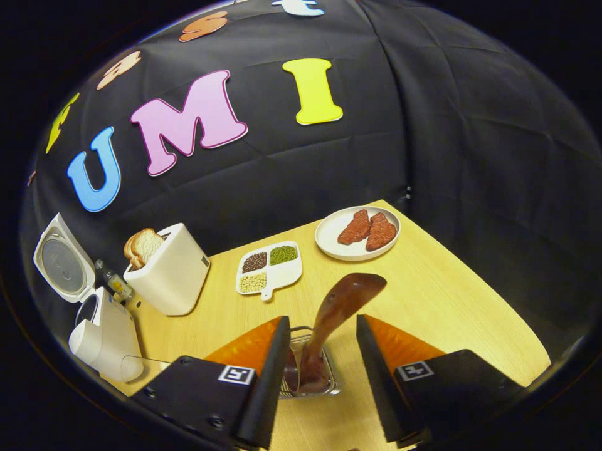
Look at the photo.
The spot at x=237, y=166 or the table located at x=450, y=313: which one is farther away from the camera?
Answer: spot at x=237, y=166
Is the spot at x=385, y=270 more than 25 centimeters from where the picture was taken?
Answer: yes
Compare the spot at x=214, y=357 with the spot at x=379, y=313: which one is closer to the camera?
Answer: spot at x=214, y=357
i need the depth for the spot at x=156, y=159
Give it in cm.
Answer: 48.2
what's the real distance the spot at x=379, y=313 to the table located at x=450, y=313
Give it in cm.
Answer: 11.6
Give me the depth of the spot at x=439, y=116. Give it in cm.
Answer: 46.8
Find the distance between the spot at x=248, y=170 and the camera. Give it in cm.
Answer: 58.2
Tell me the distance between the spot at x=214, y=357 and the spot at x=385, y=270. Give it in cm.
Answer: 33.0
